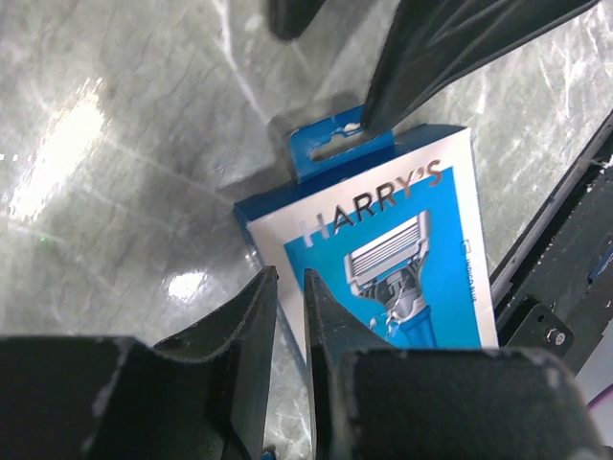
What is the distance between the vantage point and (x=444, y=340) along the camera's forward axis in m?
0.209

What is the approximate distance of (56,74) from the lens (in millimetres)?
141

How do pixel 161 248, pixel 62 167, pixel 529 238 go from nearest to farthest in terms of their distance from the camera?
pixel 62 167 → pixel 161 248 → pixel 529 238

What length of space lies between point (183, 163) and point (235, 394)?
12.4 cm

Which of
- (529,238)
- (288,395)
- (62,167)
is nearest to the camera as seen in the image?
(62,167)

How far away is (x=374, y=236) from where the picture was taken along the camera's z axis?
172 mm

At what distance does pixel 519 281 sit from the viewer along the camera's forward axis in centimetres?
27.1

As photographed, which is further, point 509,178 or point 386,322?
point 509,178

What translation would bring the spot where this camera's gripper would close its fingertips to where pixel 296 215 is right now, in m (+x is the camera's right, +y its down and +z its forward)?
(0.002, -0.025, 0.004)

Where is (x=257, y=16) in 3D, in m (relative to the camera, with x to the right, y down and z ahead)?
(-0.021, -0.093, 0.161)

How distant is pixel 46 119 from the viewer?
143 mm

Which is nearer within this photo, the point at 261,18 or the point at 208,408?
the point at 208,408

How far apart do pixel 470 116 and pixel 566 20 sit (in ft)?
0.353

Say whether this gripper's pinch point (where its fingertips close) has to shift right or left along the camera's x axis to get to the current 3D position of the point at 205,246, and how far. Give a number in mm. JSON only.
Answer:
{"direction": "left", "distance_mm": 42}

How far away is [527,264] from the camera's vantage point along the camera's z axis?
27.0cm

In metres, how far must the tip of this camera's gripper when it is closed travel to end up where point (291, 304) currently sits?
0.020

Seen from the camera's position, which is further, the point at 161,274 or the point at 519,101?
the point at 519,101

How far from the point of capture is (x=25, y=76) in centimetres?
13.7

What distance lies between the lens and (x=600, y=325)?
31.6cm

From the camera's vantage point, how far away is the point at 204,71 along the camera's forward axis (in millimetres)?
159

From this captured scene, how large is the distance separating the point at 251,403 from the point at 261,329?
0.020 meters

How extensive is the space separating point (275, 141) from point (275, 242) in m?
0.053

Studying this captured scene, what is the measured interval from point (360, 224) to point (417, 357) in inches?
5.34

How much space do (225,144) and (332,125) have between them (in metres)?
0.049

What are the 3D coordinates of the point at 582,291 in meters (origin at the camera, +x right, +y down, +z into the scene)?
(0.222, 0.047, 0.296)

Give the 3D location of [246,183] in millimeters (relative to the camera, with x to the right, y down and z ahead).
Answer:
(-28, -23, 178)

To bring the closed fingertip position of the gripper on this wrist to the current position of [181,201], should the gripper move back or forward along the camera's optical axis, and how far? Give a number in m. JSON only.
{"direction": "forward", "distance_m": 0.020}
